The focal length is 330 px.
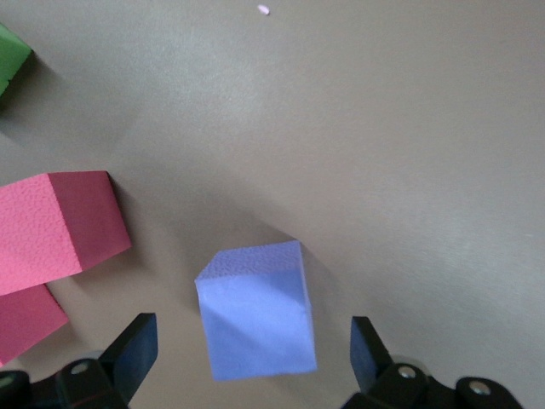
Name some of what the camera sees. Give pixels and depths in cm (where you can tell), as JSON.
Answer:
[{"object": "green cube", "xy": [13, 55]}, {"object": "purple block", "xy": [255, 315], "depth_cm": 18.0}]

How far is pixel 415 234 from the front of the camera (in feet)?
0.745

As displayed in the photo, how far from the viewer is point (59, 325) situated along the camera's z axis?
247 mm

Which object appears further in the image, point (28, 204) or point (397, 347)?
point (397, 347)

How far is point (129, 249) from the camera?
0.245 meters

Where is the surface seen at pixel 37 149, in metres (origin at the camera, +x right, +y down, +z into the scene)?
(-0.174, -0.043, 0.240)

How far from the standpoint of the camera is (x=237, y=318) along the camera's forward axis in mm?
181

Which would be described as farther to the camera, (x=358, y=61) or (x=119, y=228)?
(x=119, y=228)

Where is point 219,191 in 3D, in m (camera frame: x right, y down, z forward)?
(-0.040, -0.012, 0.234)

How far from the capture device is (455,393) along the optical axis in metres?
0.100

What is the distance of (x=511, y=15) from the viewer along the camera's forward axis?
205mm

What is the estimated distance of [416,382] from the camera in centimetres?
9.9

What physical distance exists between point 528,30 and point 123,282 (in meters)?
0.323

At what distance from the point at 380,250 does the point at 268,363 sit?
0.350 ft

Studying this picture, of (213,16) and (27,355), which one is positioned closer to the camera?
(213,16)

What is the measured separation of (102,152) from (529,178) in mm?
294

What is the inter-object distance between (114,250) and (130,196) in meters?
0.041

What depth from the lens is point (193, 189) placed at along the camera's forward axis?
0.235m
